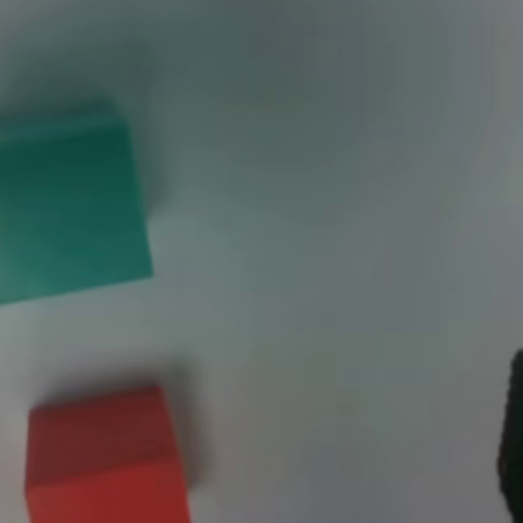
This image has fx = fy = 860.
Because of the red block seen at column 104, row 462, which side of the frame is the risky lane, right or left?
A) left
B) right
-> A) left
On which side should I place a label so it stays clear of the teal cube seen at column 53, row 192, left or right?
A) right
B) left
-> A) right
